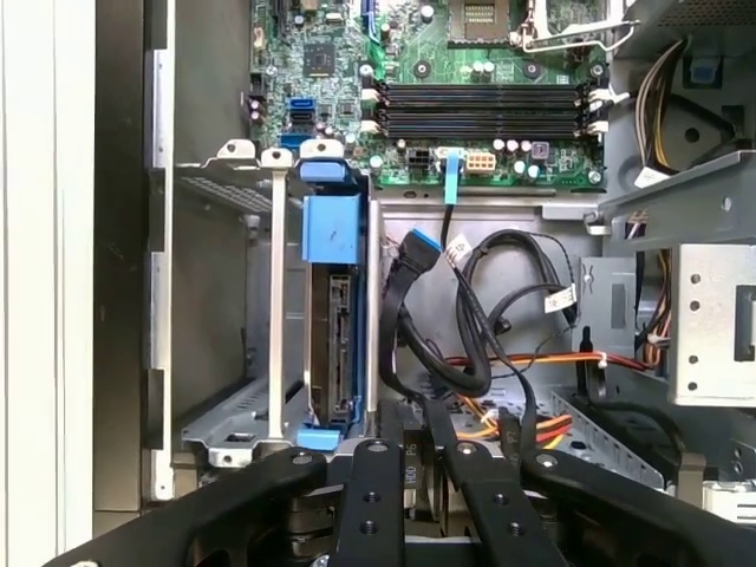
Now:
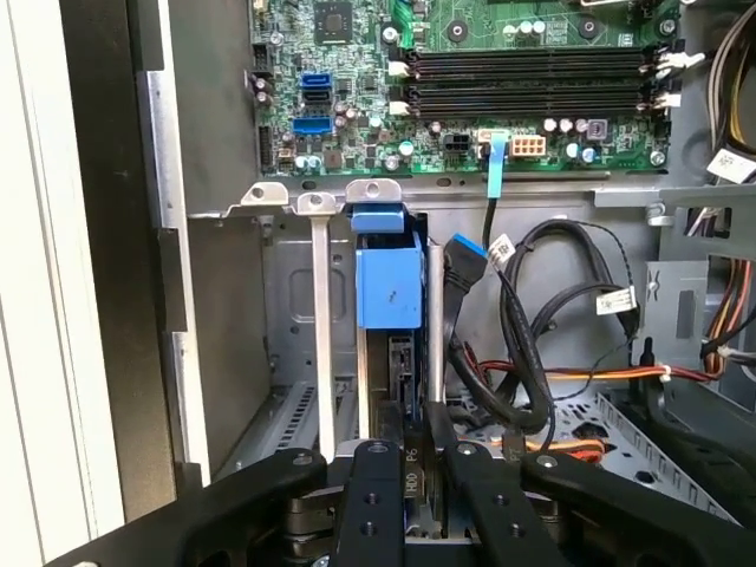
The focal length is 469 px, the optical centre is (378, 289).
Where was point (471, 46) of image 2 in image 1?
[434, 81]
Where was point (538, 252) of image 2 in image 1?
[494, 260]
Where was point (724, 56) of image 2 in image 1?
[645, 93]
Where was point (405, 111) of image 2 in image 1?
[375, 129]
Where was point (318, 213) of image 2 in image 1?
[277, 165]
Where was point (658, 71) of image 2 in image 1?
[589, 103]
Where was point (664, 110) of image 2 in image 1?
[597, 136]
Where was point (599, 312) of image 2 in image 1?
[547, 310]
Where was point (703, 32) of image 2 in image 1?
[628, 77]
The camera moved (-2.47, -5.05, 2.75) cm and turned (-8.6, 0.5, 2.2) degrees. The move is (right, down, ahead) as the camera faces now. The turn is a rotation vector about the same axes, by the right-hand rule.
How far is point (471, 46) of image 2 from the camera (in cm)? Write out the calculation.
In image 1: (434, 81)
Lens distortion: small
With the camera's turn undone = (434, 81) rotated by (8.6, -0.5, -2.2) degrees = (424, -12)
Parallax in y = -12 - 46 = -58 px
Pixels from centre = -12 - 289 = -301 px
Depth = (focal length * move down - pixels from centre * move ahead) / parallax = (469 * (-5.05) - (-301) * 2.75) / (-58) = (-2368.45 - (-827.75)) / (-58) = -1540.7 / (-58) = 26.6 cm
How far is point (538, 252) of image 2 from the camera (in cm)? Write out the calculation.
In image 1: (494, 260)
Lens distortion: small
With the camera's turn undone = (494, 260) rotated by (8.6, -0.5, -2.2) degrees = (490, 184)
Parallax in y = 184 - 252 = -68 px
Pixels from centre = 184 - 289 = -105 px
Depth = (focal length * move down - pixels from centre * move ahead) / parallax = (469 * (-5.05) - (-105) * 2.75) / (-68) = (-2368.45 - (-288.75)) / (-68) = -2079.7 / (-68) = 30.6 cm
